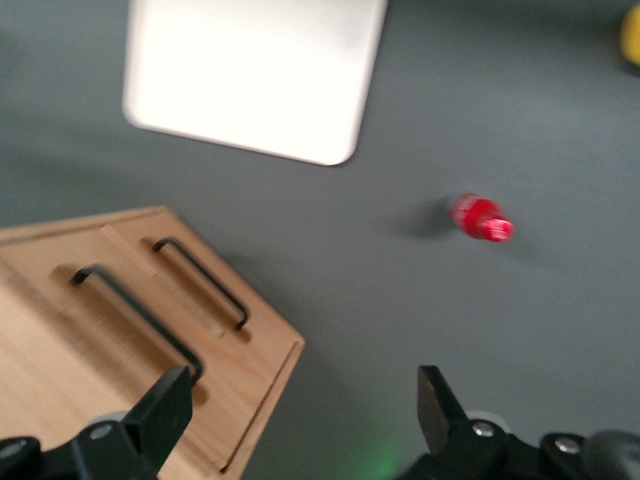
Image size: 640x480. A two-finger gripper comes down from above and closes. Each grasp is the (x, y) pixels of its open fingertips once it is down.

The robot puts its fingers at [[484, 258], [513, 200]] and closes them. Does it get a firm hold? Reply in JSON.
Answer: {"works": true}

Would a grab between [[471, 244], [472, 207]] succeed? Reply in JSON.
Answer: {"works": false, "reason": "slips"}

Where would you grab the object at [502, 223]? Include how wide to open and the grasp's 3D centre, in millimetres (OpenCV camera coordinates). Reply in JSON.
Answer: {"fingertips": [[489, 248], [499, 206]], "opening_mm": 52, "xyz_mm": [204, -16, 461]}

